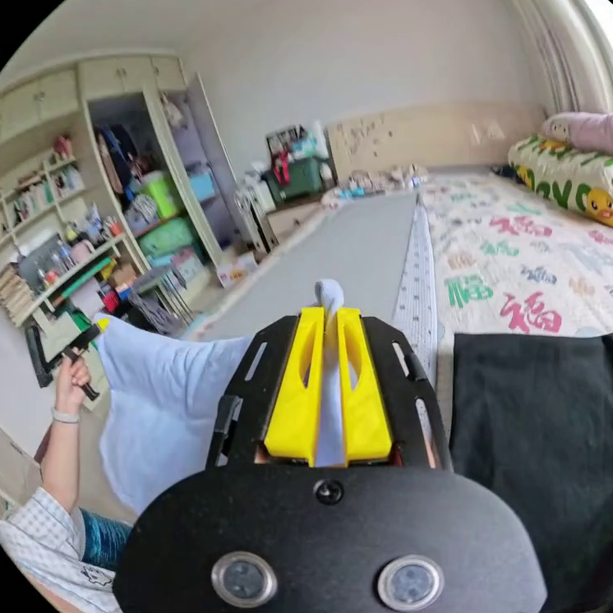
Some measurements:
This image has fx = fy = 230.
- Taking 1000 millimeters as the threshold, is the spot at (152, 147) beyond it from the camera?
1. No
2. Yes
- 2
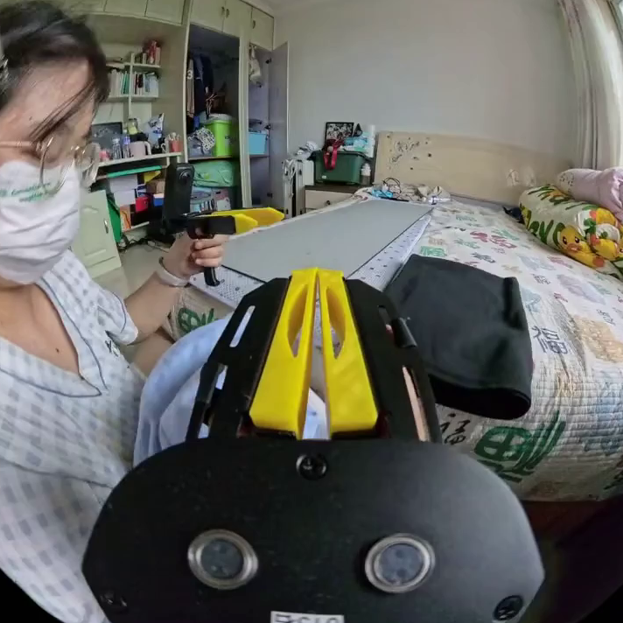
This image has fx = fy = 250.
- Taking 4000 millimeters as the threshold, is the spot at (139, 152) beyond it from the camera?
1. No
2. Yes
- 1
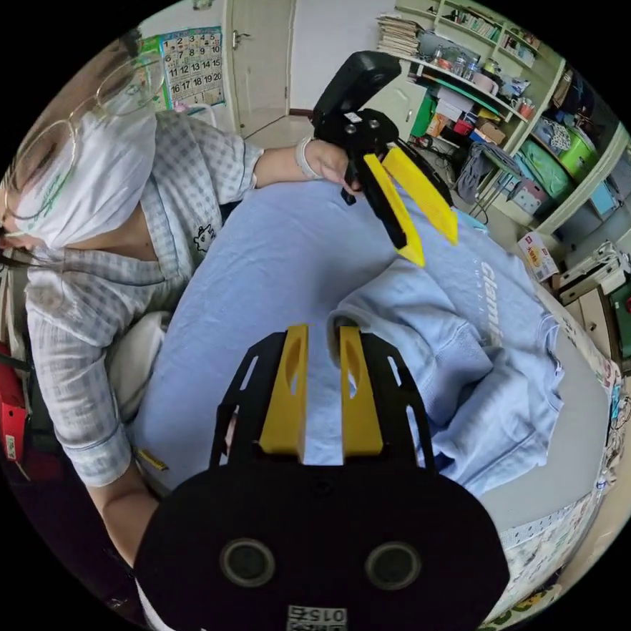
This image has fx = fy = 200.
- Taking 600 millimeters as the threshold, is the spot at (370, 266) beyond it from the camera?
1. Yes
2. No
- 2
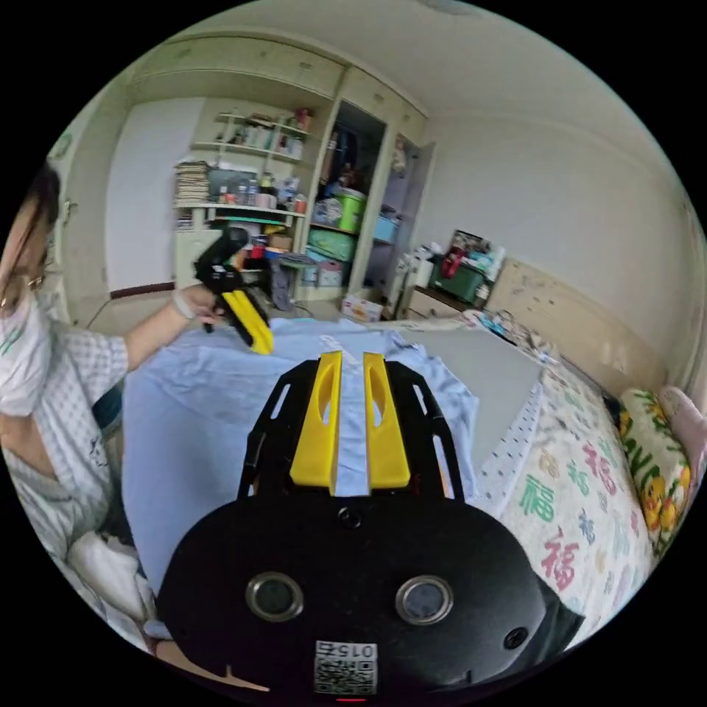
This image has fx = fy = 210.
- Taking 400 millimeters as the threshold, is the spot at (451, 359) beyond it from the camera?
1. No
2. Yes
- 2
